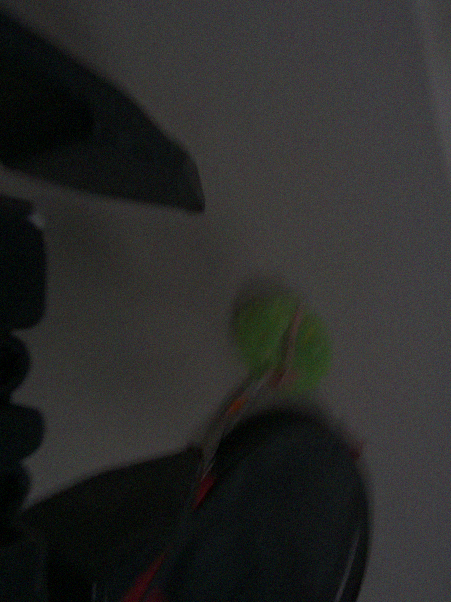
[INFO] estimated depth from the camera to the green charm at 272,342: 212 mm.
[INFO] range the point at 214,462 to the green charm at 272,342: 72 mm.
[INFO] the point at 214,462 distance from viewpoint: 201 mm.
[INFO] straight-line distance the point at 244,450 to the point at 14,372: 170 mm.
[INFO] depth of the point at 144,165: 69 mm.
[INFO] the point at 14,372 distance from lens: 64 mm.
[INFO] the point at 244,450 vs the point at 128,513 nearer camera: The point at 128,513.
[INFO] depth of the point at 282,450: 234 mm.
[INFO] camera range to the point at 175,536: 77 mm.
